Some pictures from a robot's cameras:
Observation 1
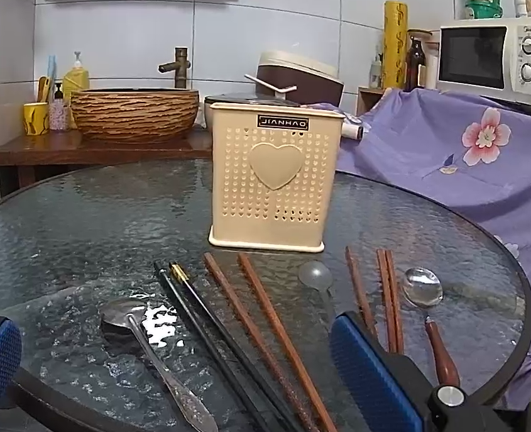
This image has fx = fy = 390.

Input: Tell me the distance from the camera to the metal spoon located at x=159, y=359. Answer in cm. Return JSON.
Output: {"value_cm": 24}
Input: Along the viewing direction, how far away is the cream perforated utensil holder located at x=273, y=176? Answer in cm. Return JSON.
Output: {"value_cm": 41}
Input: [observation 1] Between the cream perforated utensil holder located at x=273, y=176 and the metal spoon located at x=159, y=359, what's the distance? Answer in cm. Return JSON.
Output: {"value_cm": 24}
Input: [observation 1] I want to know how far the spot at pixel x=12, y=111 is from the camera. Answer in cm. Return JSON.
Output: {"value_cm": 97}
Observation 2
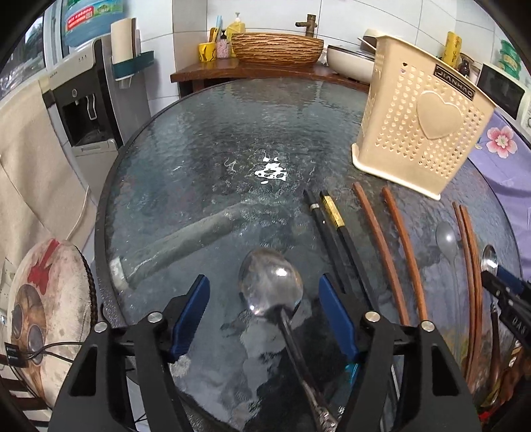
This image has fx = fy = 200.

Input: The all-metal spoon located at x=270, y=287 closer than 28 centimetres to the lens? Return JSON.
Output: {"value": true}
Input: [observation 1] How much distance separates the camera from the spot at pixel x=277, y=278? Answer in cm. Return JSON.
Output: {"value_cm": 38}
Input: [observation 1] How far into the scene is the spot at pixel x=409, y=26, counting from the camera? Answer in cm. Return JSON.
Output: {"value_cm": 140}
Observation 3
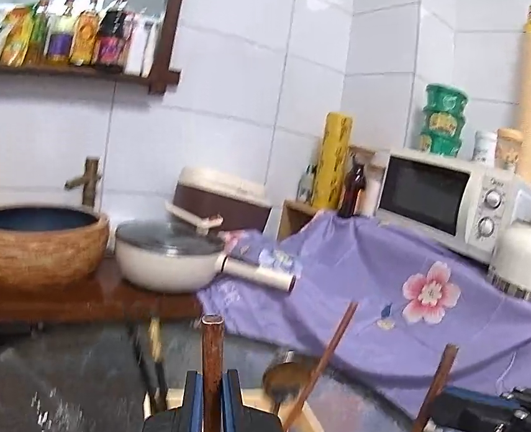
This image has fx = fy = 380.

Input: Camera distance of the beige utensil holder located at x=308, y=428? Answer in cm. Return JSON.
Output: {"value_cm": 29}
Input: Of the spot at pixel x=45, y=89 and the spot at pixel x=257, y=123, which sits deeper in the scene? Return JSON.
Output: {"value": "spot at pixel x=257, y=123"}
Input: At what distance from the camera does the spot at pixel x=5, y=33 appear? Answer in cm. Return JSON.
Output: {"value_cm": 82}
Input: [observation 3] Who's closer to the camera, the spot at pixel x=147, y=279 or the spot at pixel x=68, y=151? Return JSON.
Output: {"value": "spot at pixel x=147, y=279"}
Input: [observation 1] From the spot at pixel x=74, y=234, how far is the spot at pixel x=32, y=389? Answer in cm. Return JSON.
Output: {"value_cm": 26}
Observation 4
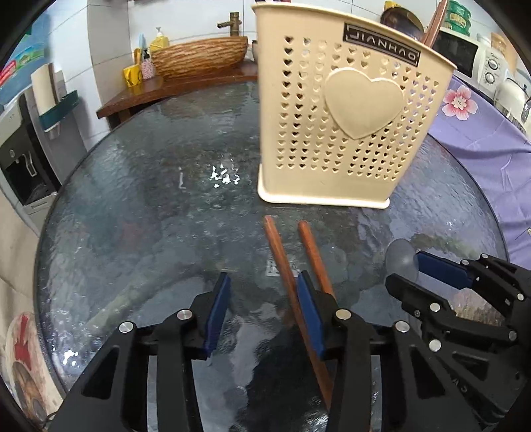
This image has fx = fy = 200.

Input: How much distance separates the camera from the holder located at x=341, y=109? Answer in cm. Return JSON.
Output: {"value_cm": 11}
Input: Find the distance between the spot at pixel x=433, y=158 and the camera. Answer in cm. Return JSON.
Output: {"value_cm": 27}
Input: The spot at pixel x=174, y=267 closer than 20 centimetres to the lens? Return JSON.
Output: {"value": true}
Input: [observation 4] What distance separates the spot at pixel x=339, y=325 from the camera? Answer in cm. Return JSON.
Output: {"value_cm": 7}
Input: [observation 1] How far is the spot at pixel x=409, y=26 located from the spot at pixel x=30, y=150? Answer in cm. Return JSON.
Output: {"value_cm": 149}
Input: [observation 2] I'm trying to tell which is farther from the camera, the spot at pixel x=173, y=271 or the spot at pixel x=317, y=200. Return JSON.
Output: {"value": "spot at pixel x=317, y=200"}
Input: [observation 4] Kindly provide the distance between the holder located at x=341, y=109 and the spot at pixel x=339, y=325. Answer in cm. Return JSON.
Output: {"value_cm": 12}
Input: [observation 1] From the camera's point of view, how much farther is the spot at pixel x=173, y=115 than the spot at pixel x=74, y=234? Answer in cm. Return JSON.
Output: {"value_cm": 58}
